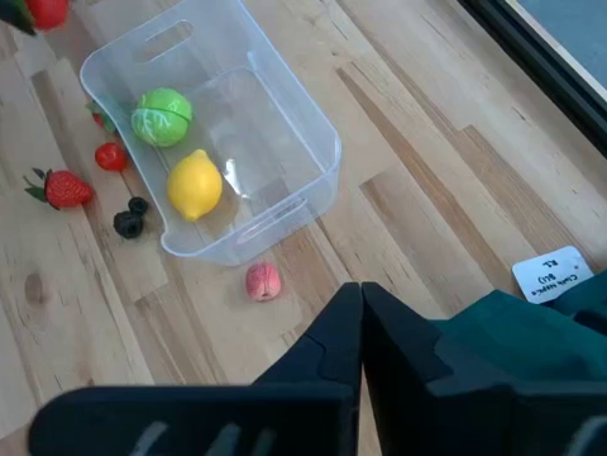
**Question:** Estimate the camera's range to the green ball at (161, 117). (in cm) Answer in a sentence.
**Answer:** Seen from the camera, the green ball at (161, 117) lies at a depth of 36.8 centimetres.

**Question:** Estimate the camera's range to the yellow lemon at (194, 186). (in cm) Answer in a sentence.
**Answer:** Seen from the camera, the yellow lemon at (194, 186) lies at a depth of 34.3 centimetres.

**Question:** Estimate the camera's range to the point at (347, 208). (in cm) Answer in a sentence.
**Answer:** Seen from the camera, the point at (347, 208) lies at a depth of 35.6 centimetres.

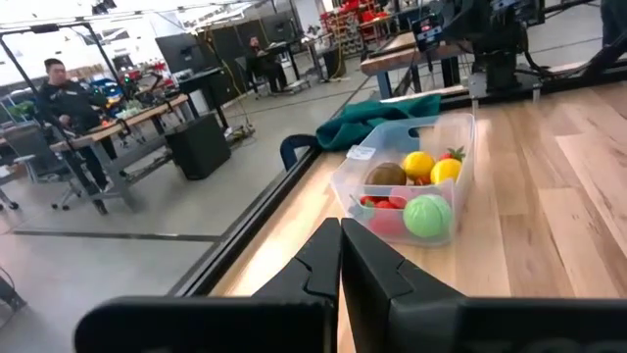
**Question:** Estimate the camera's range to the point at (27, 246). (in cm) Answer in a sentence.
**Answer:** Seen from the camera, the point at (27, 246) lies at a depth of 330.6 centimetres.

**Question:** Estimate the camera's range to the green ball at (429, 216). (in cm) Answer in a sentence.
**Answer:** Seen from the camera, the green ball at (429, 216) lies at a depth of 31.0 centimetres.

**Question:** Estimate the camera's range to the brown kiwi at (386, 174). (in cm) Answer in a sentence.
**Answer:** Seen from the camera, the brown kiwi at (386, 174) lies at a depth of 41.5 centimetres.

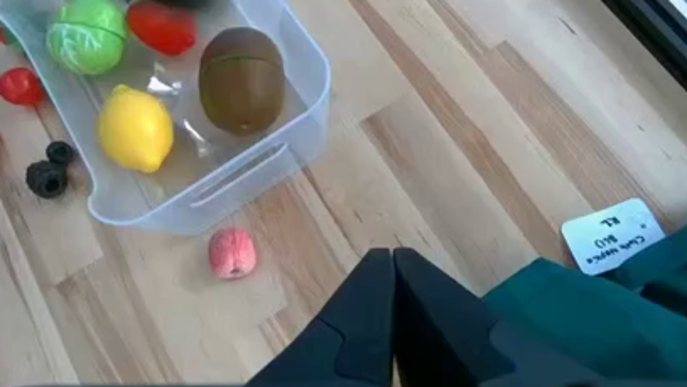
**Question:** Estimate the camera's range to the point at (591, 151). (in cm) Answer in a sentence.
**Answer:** Seen from the camera, the point at (591, 151) lies at a depth of 34.9 centimetres.

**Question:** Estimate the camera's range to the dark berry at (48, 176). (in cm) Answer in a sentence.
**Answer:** Seen from the camera, the dark berry at (48, 176) lies at a depth of 34.8 centimetres.

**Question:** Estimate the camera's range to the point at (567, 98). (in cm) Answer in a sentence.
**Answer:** Seen from the camera, the point at (567, 98) lies at a depth of 36.0 centimetres.

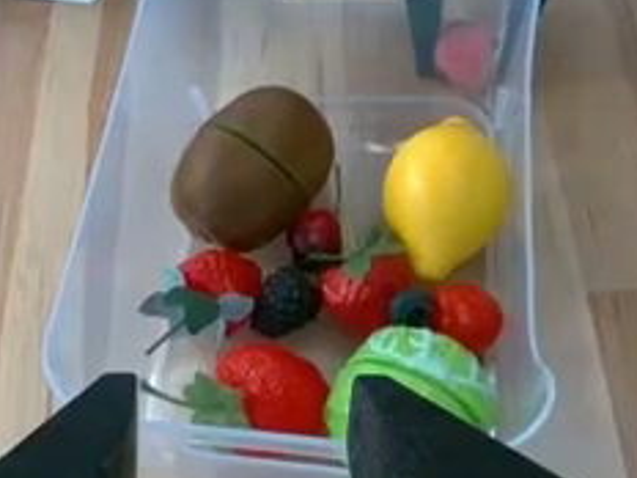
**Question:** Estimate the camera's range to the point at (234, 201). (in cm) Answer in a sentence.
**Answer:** Seen from the camera, the point at (234, 201) lies at a depth of 31.9 centimetres.

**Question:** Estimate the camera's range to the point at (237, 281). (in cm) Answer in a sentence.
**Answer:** Seen from the camera, the point at (237, 281) lies at a depth of 31.8 centimetres.

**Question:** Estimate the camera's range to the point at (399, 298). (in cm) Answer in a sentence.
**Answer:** Seen from the camera, the point at (399, 298) lies at a depth of 30.1 centimetres.

